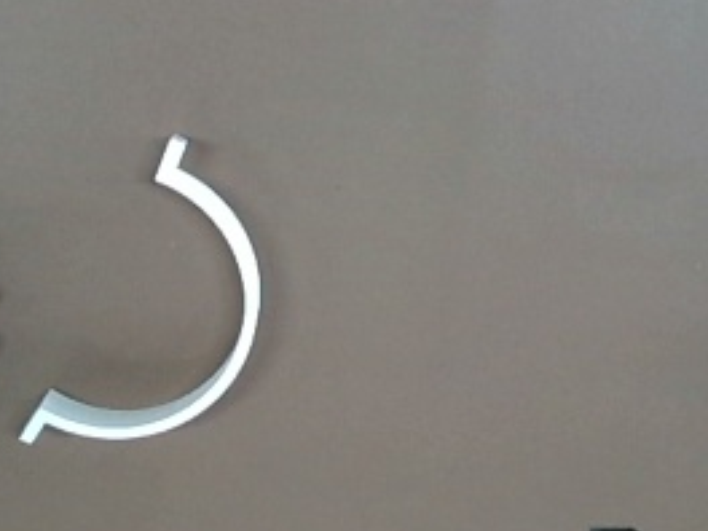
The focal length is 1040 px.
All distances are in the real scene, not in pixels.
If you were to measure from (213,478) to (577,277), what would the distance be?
24.7 centimetres

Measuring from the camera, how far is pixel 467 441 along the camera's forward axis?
636 mm

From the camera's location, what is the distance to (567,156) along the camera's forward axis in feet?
1.965

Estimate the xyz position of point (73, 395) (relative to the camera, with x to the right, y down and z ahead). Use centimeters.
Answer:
(-16.4, 7.5, 61.9)

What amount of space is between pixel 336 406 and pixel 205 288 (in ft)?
0.345

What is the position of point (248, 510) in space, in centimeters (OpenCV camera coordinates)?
(-6.3, 14.6, 64.0)

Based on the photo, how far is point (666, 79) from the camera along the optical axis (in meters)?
0.590

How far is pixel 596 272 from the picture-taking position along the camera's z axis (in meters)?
0.616

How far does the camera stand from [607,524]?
653mm

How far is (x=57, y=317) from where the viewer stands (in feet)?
1.993

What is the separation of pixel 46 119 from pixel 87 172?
0.038 meters

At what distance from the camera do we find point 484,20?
57.8 centimetres

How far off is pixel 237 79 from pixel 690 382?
1.064ft

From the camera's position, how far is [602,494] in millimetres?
648

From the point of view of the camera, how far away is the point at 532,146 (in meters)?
0.597

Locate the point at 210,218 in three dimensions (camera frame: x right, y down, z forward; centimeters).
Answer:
(-8.2, -2.8, 59.8)

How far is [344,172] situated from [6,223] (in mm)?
195

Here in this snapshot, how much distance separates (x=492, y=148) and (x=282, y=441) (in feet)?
0.698
